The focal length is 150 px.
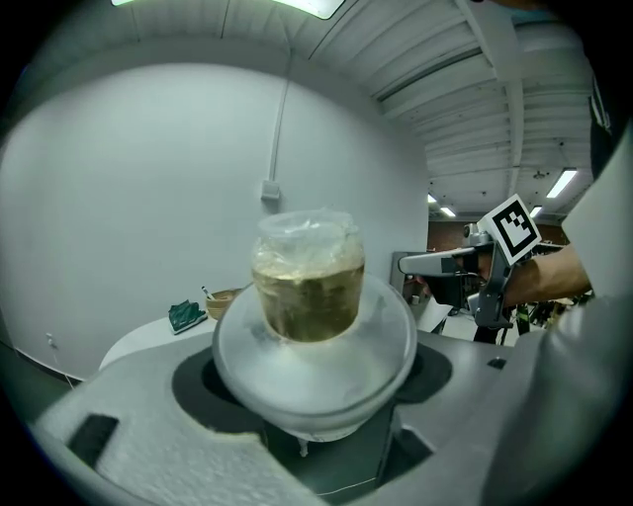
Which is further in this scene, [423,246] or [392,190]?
[423,246]

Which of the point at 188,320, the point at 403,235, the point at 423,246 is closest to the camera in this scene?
the point at 188,320

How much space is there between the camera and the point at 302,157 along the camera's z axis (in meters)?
0.787

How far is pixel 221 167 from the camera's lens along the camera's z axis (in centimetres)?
58.9

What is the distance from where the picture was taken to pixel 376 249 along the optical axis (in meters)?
1.176

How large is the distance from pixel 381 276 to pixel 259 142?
1.316 m

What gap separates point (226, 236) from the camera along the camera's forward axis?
0.646 metres

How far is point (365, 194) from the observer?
1.061m

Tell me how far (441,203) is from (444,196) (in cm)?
36.1

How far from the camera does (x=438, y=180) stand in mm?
2581

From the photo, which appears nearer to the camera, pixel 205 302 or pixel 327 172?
pixel 205 302

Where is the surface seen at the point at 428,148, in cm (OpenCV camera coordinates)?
(173.3, -162.2, 171.6)

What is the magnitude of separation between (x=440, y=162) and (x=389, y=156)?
1791mm

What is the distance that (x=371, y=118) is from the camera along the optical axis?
1.045 meters

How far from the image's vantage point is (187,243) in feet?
1.822

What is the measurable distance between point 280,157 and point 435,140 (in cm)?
236.1

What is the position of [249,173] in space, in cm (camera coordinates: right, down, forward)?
(-33.8, -39.9, 66.1)
